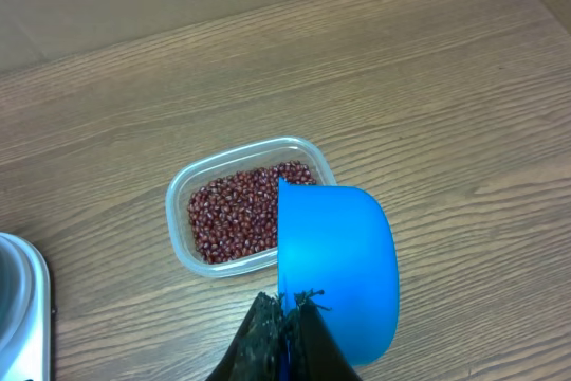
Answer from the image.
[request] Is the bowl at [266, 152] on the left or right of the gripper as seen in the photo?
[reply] Left.
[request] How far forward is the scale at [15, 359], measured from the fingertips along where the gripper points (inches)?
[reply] 5.9 in.
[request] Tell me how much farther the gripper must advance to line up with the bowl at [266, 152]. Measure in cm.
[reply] 26.4 cm.
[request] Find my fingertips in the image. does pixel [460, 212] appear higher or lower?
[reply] Higher.
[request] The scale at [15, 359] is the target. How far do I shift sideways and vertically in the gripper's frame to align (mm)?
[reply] Left: 260 mm / down: 205 mm.
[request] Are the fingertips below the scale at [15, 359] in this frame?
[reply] No.
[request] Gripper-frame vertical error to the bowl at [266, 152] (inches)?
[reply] Down: 1.7 in.
